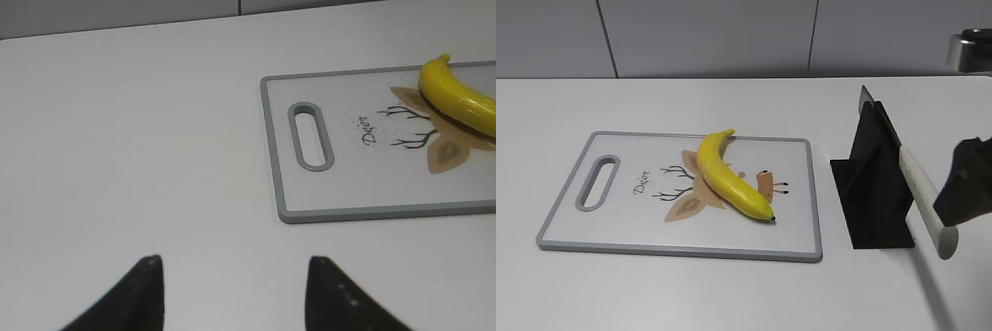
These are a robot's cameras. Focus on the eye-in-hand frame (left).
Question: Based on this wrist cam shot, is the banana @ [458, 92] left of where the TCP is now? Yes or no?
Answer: no

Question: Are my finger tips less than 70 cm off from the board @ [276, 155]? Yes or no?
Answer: yes

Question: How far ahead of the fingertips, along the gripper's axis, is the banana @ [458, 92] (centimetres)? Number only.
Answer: 35.8

